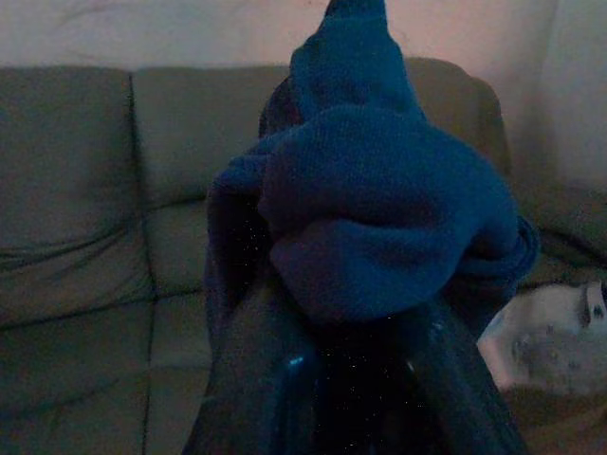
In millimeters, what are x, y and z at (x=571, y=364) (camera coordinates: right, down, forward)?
(156, 81, 226)

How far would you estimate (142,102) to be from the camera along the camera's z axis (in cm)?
91.1

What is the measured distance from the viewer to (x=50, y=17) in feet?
2.802

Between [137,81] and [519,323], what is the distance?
3.131 feet

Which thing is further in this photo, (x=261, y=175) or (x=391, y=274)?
(x=261, y=175)

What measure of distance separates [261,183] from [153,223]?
3.107ft

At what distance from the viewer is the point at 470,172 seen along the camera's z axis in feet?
0.210

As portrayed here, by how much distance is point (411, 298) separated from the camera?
2.37 inches

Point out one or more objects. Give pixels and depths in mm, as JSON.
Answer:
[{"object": "cloth", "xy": [379, 209], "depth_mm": 60}]

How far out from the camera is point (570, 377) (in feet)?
0.744

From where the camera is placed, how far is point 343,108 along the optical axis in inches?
2.57

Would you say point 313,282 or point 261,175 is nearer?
point 313,282

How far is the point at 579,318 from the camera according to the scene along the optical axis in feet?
0.744

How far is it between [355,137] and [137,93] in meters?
0.989

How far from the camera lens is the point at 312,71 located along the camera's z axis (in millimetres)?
93

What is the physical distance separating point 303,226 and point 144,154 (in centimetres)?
95.7

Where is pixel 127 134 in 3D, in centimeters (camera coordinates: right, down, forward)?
(-42.2, -21.9, 90.2)

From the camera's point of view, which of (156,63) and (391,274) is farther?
(156,63)
